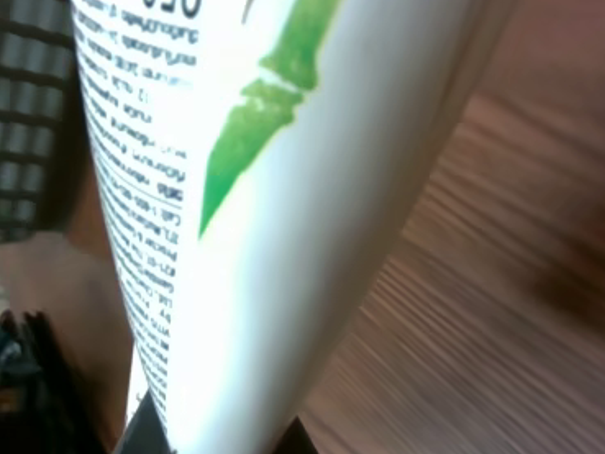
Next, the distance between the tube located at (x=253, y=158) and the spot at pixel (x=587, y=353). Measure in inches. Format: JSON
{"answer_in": 7.3}

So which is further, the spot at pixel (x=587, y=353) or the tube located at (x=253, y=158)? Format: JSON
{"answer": "spot at pixel (x=587, y=353)"}

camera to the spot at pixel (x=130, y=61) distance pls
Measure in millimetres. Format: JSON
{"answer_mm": 58}

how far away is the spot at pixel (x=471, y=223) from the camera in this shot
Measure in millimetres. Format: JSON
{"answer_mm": 233}

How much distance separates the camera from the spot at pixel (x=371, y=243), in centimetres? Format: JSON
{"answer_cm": 6.7}

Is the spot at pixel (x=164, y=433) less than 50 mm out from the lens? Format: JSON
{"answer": false}

